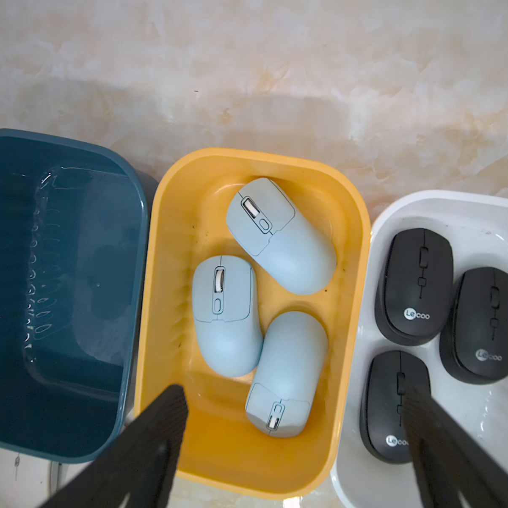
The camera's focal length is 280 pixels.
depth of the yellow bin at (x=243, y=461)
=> Close to 24.3 cm.
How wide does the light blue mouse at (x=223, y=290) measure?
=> 5.5 cm wide.
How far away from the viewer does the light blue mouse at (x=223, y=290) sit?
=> 24.7 cm.
